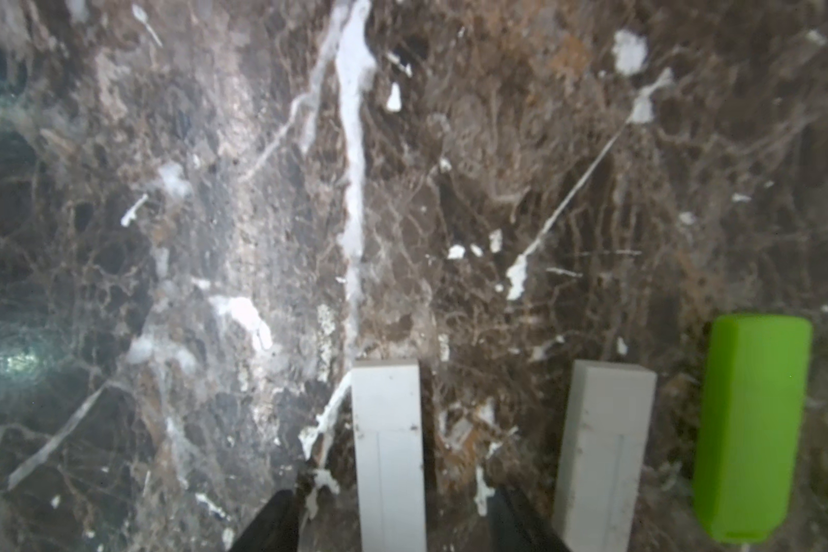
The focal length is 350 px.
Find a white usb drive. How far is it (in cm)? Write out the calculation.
Position in the image: (388, 461)
Opposite edges: (355, 471), (424, 466)
Span in the image = √((424 − 355)² + (471 − 466)²) = 69 px
True span ≈ 1.9 cm
Depth = focal length × true span / span in the image = 350 × 1.9 / 69 = 9.6 cm
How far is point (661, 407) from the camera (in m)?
0.097
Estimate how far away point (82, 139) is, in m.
0.089
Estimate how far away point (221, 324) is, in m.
0.095
